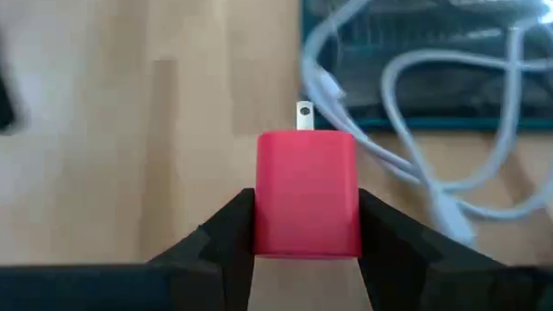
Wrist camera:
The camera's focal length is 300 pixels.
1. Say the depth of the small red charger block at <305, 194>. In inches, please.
3.6 in.
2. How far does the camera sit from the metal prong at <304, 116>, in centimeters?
14.4 cm.
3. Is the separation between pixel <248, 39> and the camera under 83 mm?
No.
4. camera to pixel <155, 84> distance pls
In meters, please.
0.160 m.
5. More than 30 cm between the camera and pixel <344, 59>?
No.
